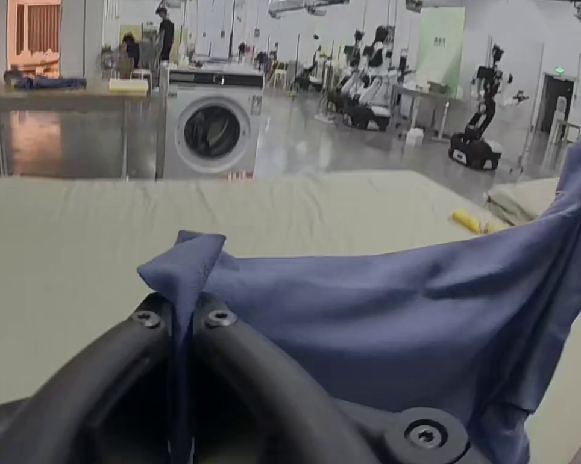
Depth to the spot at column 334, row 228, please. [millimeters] 932mm.
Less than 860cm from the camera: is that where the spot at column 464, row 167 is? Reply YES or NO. YES.
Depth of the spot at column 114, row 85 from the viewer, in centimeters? 149cm.
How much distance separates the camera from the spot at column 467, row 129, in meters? 4.09m.
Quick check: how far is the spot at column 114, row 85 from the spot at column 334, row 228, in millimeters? 1382mm.
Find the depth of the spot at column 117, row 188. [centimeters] 89cm.
